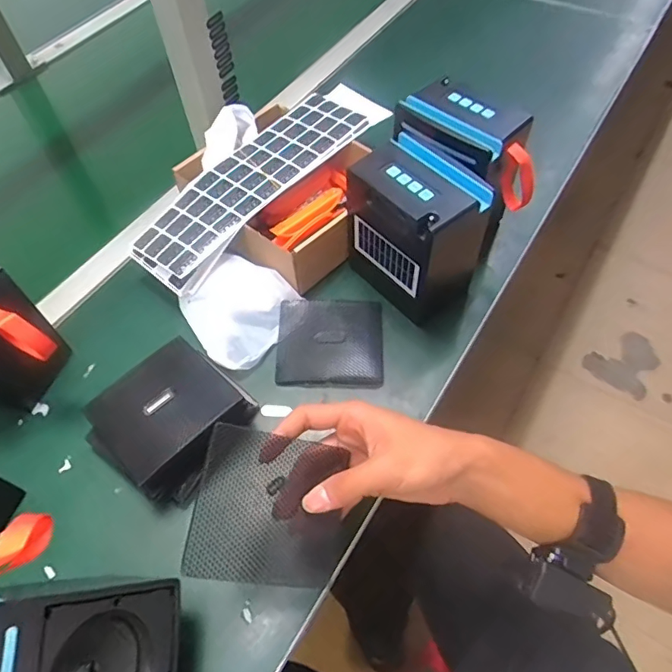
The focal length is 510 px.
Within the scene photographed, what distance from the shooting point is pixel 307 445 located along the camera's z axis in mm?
379

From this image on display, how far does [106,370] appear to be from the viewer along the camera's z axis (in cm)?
52.8

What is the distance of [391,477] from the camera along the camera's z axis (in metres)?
0.36

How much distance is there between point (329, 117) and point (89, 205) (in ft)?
2.14

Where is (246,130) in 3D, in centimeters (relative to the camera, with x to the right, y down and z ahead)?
(-10.8, -24.7, 61.9)

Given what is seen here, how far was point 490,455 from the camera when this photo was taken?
37.8 centimetres

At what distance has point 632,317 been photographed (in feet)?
4.54

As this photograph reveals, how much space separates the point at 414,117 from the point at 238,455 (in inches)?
14.93

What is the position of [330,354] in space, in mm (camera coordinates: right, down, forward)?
(-6, 20, 522)

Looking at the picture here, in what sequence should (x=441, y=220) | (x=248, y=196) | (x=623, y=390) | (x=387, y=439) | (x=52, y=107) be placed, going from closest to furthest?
(x=387, y=439)
(x=441, y=220)
(x=248, y=196)
(x=52, y=107)
(x=623, y=390)

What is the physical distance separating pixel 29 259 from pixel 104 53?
430 millimetres

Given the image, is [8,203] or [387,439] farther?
[8,203]

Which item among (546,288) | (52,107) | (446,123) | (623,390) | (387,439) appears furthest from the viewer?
(546,288)

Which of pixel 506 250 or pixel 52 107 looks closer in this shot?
pixel 506 250

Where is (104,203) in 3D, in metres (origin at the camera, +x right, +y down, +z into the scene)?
(-0.480, -0.275, 1.055)

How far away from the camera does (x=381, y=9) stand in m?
0.94

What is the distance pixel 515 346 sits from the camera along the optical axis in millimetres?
1374

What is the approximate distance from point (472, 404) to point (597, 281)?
19.95 inches

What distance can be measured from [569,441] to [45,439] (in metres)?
1.32

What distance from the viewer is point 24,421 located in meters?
0.50

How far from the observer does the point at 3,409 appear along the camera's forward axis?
506 millimetres

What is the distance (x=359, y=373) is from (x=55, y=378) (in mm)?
315

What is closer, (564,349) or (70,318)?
(70,318)
